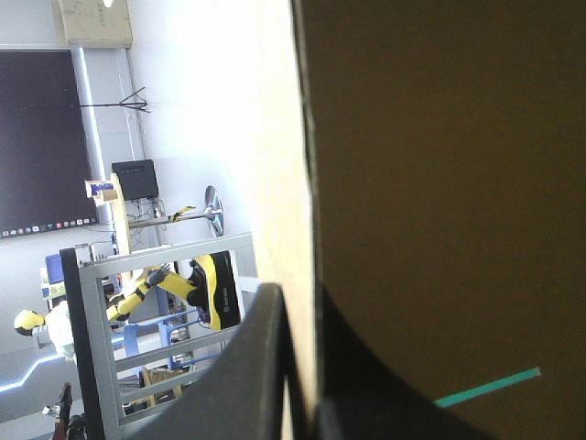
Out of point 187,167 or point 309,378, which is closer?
point 309,378

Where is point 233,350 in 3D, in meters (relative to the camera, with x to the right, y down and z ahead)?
(-0.010, 0.028, 0.084)

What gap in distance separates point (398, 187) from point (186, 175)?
141.50 inches

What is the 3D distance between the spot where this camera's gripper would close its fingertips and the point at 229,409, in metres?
0.056

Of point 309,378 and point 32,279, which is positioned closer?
point 309,378

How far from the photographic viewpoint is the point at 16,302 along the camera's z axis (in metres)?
4.077

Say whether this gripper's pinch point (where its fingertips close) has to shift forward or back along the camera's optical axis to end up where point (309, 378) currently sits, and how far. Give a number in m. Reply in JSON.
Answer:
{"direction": "back", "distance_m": 0.041}

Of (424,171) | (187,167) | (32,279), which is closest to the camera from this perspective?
(424,171)

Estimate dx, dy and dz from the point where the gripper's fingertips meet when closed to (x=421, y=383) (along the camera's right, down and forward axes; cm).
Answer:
(3.9, 2.5, 1.9)

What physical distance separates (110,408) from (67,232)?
3.580 meters

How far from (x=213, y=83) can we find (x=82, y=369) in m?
2.132

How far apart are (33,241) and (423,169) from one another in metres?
4.692

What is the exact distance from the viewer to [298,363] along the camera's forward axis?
0.089 meters

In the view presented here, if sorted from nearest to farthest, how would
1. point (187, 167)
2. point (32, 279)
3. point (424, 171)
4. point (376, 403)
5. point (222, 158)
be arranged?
point (376, 403)
point (424, 171)
point (222, 158)
point (187, 167)
point (32, 279)

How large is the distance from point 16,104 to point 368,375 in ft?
15.873

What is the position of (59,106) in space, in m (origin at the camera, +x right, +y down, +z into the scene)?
(-2.161, -0.854, 4.308)

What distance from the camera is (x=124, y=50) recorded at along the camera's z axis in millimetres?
4638

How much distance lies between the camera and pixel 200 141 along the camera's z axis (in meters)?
3.280

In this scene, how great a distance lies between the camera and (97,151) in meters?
4.435

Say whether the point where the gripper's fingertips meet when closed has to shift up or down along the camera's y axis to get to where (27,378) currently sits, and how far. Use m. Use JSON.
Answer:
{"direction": "down", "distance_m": 1.582}

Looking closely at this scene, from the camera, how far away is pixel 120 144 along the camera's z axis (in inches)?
178.81

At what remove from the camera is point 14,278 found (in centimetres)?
407.7

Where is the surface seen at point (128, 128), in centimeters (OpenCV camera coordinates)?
(-162.2, -69.2, 459.2)

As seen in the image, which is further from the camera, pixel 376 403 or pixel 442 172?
pixel 442 172

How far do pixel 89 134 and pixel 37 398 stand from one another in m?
2.462

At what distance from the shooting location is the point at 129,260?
1.247 m

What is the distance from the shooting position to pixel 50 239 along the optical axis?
4.241 metres
